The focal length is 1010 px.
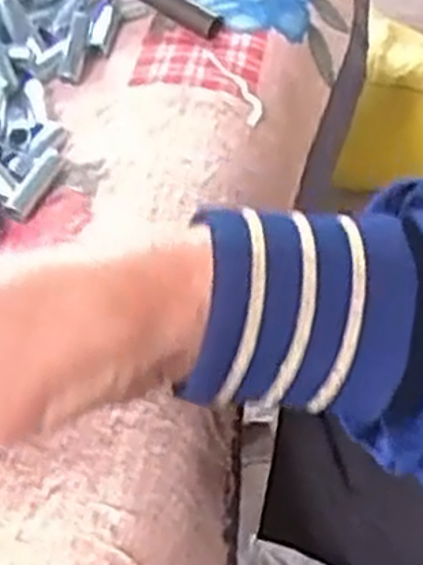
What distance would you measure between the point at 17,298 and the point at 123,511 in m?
0.124

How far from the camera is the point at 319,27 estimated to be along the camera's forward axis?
2.195 feet

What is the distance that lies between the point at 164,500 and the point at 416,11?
4.661 ft

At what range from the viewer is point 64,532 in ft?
1.185

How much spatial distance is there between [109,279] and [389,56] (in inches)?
42.72

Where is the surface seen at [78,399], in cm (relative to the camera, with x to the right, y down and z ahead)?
(-3.6, 3.2, 27.9)

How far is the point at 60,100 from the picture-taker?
574 mm

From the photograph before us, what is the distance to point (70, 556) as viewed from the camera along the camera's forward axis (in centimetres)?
35.4

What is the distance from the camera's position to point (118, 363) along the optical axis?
27.9cm

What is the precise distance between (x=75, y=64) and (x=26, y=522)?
12.24 inches

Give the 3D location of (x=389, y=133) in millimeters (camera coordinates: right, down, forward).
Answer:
(223, -187, 1263)

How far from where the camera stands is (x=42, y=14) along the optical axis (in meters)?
0.623

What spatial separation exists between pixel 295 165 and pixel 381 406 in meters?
0.276

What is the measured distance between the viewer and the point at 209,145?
20.67 inches

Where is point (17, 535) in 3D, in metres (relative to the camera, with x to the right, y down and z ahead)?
(-0.068, 0.089, 0.361)

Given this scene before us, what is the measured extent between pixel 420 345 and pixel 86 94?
1.077 ft

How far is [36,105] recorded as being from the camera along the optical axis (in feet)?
1.851

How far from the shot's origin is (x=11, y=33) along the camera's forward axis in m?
0.584
